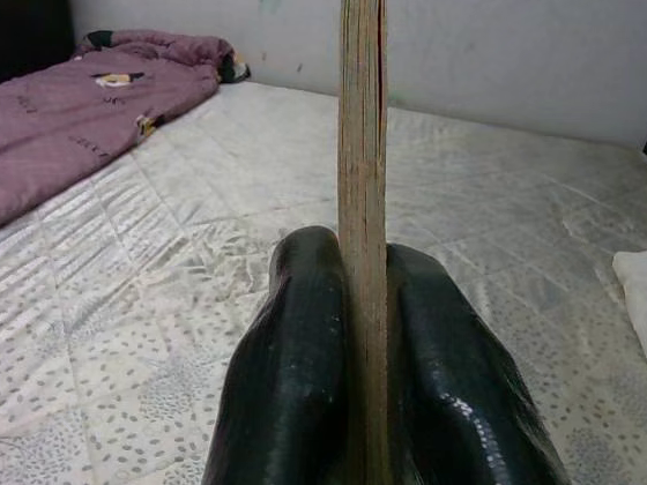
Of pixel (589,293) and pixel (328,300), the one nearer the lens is pixel (328,300).
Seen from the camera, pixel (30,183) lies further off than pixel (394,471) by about 72 centimetres.
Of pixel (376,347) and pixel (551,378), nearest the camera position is pixel (376,347).
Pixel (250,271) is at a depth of 69 centimetres.
